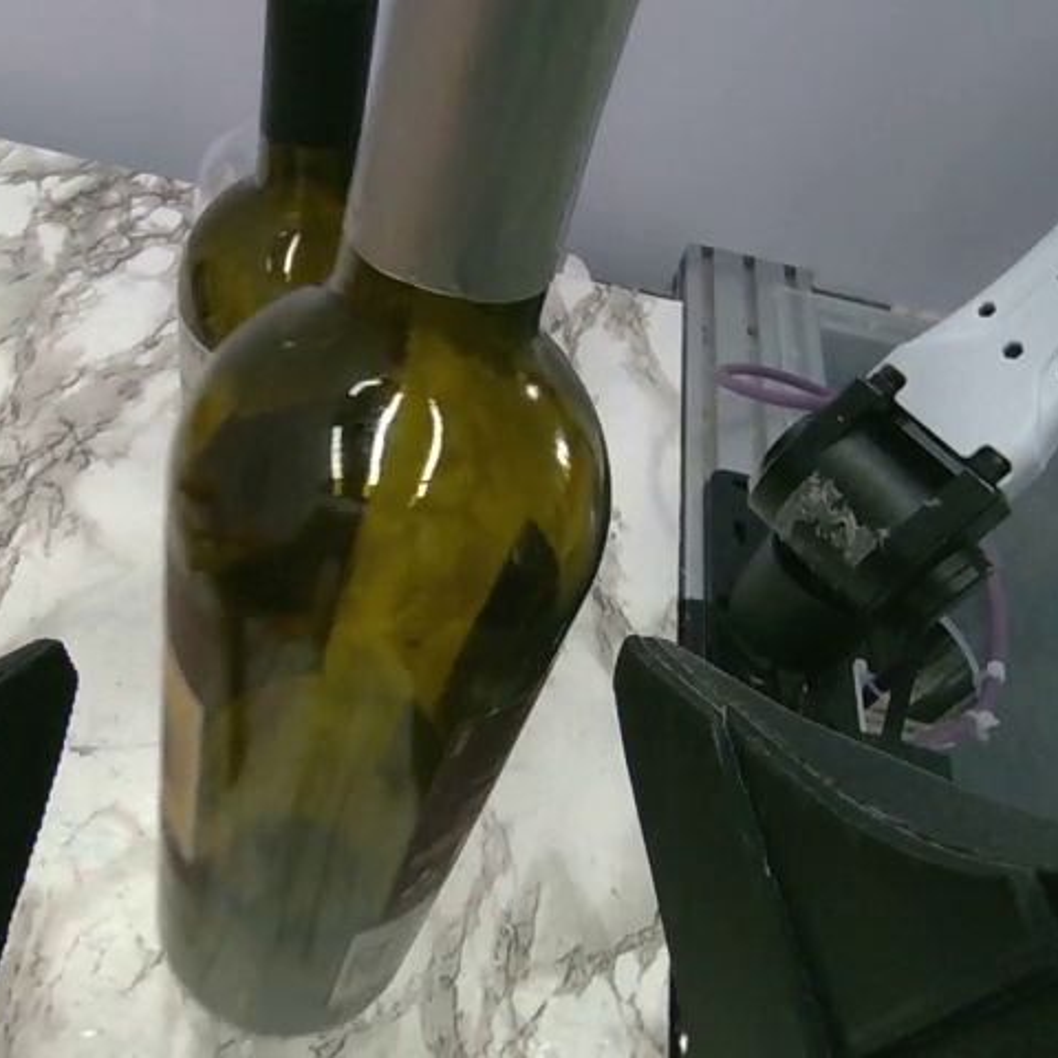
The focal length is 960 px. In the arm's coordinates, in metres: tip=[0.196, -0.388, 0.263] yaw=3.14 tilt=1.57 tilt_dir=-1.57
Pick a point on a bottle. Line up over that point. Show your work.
Bottle: pixel (389, 508)
Where the gripper would land: (341, 661)
Error right in the image ≈ 0.003 m
Error up in the image ≈ 0.001 m
Image right, in the arm's axes = (cos(yaw), sin(yaw)) = (cos(3.14), sin(3.14)) = (-1.000, 0.002)
Image up, in the arm's axes = (-sin(yaw), cos(yaw)) = (-0.002, -1.000)
Move = error right × image right + error up × image up = 0.003 × (-1.000, 0.002) + 0.001 × (-0.002, -1.000) = (-0.003, -0.001) m
Target = tip + move = (0.196, -0.388) + (-0.003, -0.001) = (0.193, -0.389) m
Length of the move = √((-0.003)² + (-0.001)²) = 0.003 m
Lined up before the move (within 0.02 m)? 0.003 < 0.02, so yes
